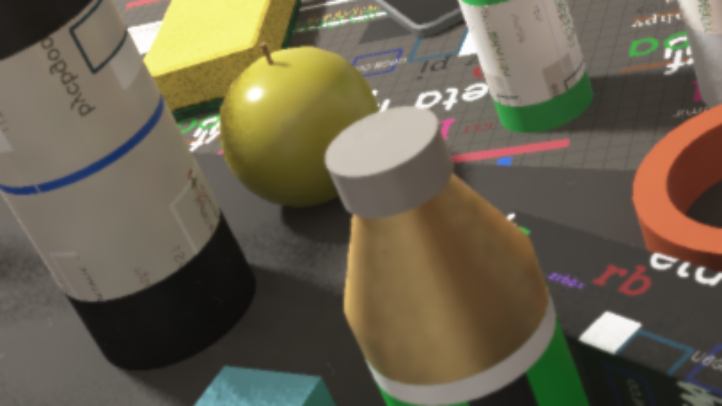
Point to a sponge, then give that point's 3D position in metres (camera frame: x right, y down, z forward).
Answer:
(220, 34), at (-0.079, -0.095, 0.740)

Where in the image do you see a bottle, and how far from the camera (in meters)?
(515, 4), 0.562 meters

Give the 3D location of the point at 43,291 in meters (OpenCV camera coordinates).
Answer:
(-0.157, 0.044, 0.635)

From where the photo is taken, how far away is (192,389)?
1.723 feet

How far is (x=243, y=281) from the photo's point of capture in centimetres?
55.8

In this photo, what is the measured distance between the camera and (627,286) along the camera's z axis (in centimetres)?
41.9

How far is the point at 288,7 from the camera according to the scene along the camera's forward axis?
2.591 ft

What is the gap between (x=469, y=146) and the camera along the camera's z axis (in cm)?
60.9

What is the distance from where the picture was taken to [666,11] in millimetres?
646

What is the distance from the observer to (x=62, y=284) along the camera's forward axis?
53.6cm

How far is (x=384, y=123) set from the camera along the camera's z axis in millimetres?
333
